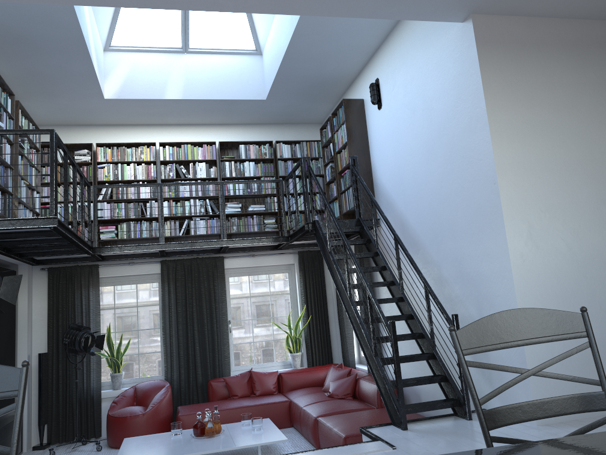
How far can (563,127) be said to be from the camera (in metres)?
4.46

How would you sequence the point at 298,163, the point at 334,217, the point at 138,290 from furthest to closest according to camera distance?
the point at 138,290
the point at 298,163
the point at 334,217

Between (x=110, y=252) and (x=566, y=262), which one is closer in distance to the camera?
(x=566, y=262)

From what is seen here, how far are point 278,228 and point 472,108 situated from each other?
4353mm

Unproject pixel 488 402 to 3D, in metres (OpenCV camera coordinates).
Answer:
(1.57, 1.48, 4.56)

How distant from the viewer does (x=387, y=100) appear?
20.4 feet

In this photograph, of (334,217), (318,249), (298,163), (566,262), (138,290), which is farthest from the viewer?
(318,249)

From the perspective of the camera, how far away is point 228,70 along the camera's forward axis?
764 cm

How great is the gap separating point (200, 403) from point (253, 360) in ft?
3.27

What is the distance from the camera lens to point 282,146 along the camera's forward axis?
333 inches

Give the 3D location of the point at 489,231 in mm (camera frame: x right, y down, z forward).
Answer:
(1536, 34, 4379)

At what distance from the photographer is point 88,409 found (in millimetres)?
7356

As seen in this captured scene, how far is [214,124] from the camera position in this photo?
8526mm

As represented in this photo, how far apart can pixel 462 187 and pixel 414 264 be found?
885mm

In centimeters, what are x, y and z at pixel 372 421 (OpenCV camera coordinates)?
(67, 188, 524)

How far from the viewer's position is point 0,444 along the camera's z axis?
617cm

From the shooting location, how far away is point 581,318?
59.4 inches

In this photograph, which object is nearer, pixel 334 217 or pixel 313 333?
pixel 334 217

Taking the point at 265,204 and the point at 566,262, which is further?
the point at 265,204

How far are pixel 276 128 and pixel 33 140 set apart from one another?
366 centimetres

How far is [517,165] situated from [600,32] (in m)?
1.62

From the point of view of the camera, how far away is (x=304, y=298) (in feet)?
27.2

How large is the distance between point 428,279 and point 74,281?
16.5 ft
